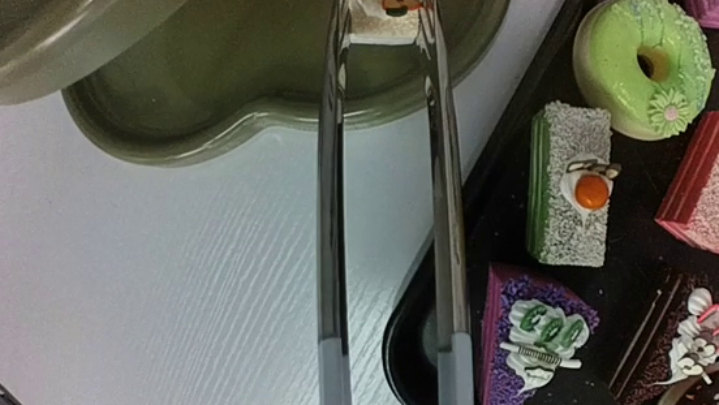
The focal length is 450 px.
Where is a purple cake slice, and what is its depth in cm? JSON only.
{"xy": [537, 322], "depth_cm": 17.5}
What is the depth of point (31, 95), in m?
0.064
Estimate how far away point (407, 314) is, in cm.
19.2
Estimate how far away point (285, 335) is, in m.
0.221
